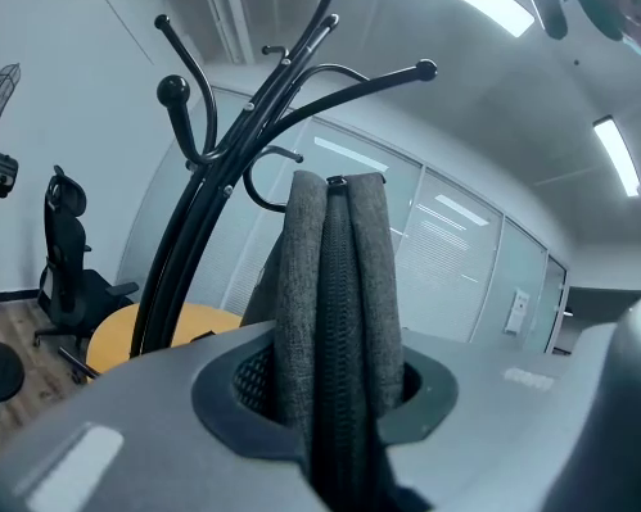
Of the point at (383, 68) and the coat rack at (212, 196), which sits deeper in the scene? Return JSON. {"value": "point at (383, 68)"}
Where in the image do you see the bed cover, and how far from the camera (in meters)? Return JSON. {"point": null, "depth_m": null}
